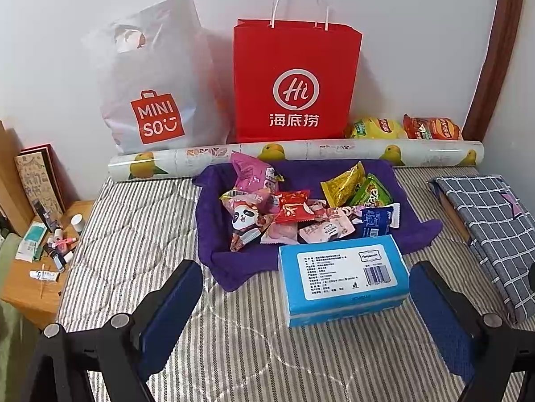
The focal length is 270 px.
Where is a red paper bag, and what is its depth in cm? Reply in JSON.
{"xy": [294, 71], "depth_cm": 45.2}
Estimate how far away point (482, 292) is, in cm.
35.6
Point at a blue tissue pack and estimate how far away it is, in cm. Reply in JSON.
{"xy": [339, 279], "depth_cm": 30.2}
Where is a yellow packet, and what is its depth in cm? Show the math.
Position in the image: (339, 188)
Opposite edges: (326, 196), (365, 175)
Apparent size = √((365 - 326)² + (196 - 175)²) = 44 px
True size ≈ 7.8 cm
Depth = focal length · true size / apparent size = 270 · 7.8 / 44 = 47.9 cm
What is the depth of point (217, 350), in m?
0.270
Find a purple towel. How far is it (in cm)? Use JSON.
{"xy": [232, 269], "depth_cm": 33.6}
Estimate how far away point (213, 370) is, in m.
0.250
